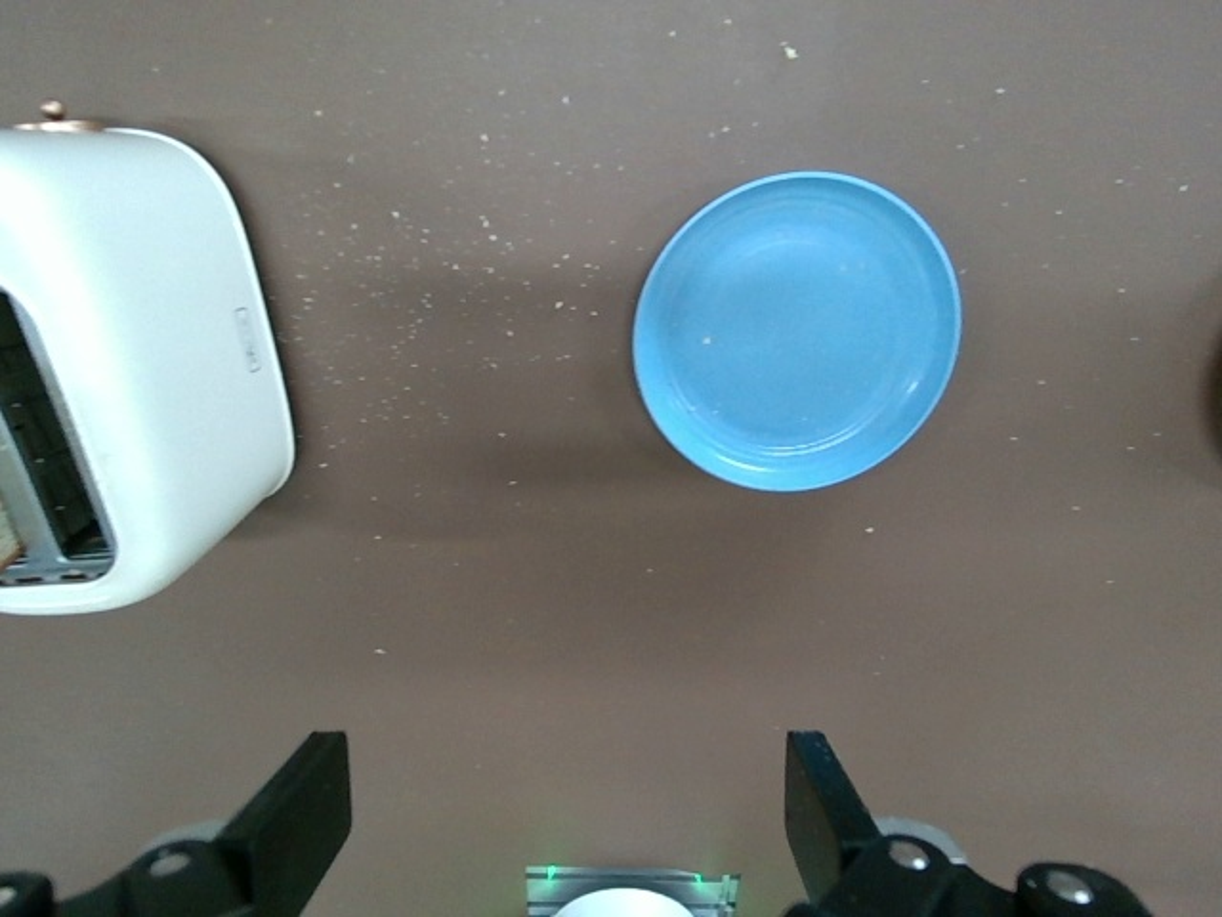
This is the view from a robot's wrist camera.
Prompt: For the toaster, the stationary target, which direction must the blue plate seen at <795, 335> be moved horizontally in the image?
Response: left

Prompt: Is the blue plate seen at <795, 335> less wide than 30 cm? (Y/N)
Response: Y

